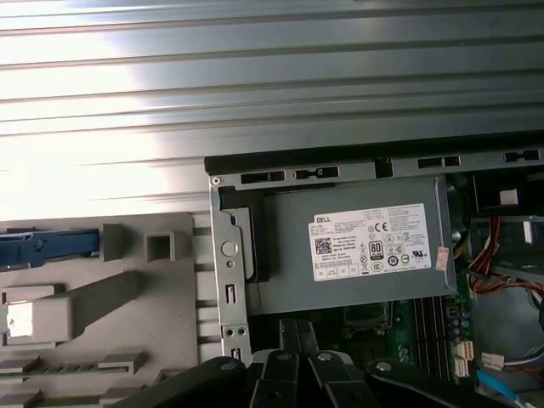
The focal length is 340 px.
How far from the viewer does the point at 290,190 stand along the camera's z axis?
0.712 feet

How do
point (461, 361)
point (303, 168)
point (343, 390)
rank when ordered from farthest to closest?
point (461, 361), point (303, 168), point (343, 390)

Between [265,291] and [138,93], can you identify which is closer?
[265,291]

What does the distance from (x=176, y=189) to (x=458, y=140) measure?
27.8 cm

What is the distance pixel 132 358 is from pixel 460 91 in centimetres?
46.6

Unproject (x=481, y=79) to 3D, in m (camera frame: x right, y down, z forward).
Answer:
(0.243, -0.150, 0.386)

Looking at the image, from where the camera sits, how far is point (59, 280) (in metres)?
0.36

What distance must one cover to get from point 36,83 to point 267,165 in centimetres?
33.1

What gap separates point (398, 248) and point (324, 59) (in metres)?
0.26

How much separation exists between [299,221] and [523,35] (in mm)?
388

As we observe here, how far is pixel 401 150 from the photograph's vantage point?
0.21 meters

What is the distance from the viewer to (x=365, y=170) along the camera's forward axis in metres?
0.21

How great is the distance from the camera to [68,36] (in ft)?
1.24

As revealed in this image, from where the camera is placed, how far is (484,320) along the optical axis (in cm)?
36.8

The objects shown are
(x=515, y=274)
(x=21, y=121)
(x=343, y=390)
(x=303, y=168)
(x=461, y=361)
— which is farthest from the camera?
(x=21, y=121)

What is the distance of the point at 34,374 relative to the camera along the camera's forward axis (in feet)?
1.11

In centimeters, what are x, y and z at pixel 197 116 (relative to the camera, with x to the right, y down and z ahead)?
(-8.3, -10.4, 37.7)

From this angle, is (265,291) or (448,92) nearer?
(265,291)

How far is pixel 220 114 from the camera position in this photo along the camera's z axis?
37.8 cm

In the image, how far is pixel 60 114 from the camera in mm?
374

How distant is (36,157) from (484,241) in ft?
1.65

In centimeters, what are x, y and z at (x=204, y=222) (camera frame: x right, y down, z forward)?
(-7.5, 1.5, 37.3)

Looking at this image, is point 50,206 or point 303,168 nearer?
point 303,168
